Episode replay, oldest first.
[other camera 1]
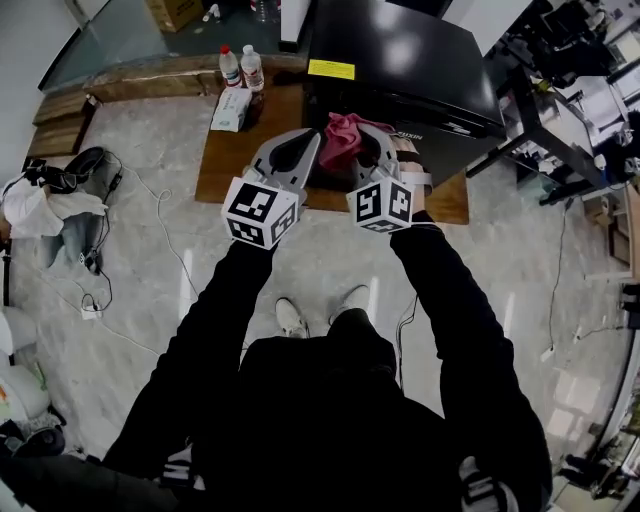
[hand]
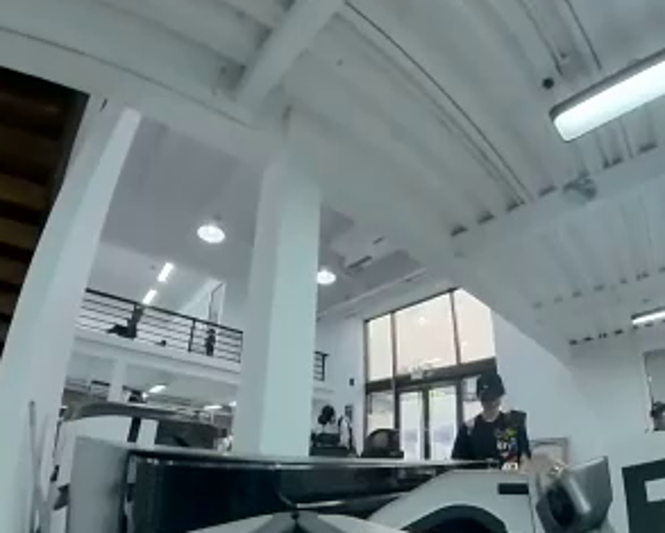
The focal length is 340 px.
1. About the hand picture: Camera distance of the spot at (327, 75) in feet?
5.7 feet
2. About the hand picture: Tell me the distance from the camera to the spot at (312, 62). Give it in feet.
5.5 feet
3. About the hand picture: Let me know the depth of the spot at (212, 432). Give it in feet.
4.4 feet
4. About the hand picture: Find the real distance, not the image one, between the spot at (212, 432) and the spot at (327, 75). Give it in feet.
6.0 feet
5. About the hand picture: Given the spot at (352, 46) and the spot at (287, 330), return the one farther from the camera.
the spot at (352, 46)
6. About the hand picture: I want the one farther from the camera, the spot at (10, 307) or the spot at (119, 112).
the spot at (10, 307)
